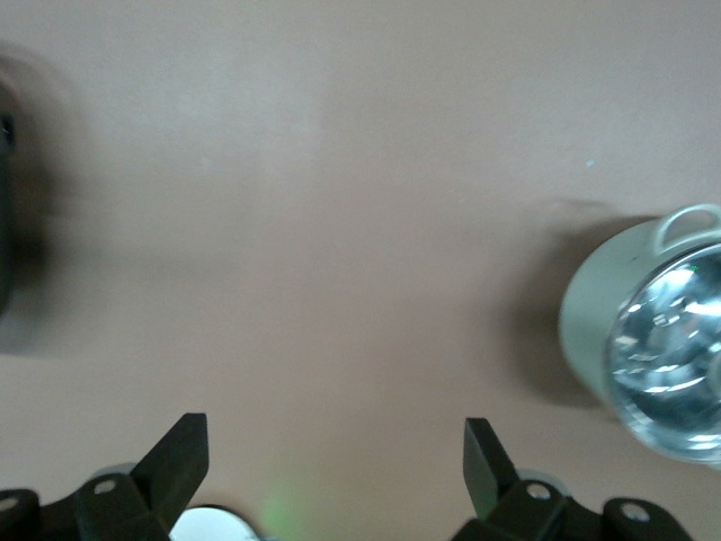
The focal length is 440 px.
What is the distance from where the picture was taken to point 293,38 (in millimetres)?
507

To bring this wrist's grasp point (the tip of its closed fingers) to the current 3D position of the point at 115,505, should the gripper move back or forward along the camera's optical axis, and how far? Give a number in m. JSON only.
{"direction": "back", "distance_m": 0.068}

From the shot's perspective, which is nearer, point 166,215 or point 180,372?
point 166,215

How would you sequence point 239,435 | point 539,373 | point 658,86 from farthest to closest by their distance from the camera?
point 239,435 > point 539,373 > point 658,86

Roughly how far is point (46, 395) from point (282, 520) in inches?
15.86

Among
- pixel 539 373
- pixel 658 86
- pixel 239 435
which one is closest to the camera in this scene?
pixel 658 86

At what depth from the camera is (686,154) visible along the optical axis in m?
0.520

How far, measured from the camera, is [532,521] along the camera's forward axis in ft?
0.308

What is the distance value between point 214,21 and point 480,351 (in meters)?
0.528

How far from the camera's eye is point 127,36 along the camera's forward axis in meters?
0.514

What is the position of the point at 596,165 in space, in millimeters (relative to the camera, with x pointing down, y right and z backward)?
(-134, 283, -527)

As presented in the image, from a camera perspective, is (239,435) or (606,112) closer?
(606,112)

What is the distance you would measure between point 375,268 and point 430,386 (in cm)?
18.5

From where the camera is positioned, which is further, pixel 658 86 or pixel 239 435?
pixel 239 435

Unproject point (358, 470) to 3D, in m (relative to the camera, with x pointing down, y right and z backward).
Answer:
(0.292, -0.008, -0.651)

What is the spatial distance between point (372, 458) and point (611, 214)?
0.467m

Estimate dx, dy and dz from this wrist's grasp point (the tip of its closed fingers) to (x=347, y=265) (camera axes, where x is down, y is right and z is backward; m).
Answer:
(-0.075, -0.011, -0.408)

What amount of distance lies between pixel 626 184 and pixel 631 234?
77mm

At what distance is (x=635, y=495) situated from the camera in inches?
25.24

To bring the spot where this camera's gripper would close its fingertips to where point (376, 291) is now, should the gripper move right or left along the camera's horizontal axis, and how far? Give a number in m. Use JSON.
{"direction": "right", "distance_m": 0.027}

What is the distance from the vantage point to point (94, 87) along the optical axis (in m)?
0.531

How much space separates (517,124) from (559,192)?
0.098 meters

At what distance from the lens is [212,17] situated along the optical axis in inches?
19.89

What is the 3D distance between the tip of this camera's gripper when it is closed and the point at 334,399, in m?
0.474

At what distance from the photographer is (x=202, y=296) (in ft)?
1.945

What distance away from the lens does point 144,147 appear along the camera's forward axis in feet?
1.792

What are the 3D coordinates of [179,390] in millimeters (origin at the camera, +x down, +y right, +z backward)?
(167, -268, -632)
